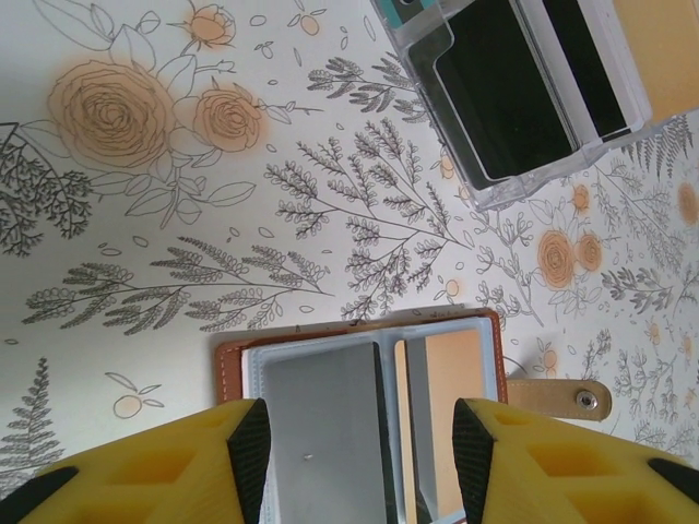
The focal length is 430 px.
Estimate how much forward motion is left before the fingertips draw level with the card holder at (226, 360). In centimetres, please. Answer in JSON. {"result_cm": 6}
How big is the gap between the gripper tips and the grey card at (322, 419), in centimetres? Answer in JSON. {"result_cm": 8}
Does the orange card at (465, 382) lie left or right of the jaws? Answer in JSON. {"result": "right"}
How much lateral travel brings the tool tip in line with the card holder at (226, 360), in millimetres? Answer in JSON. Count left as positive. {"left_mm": 50}
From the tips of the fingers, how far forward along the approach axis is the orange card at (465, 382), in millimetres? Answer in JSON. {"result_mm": 96}
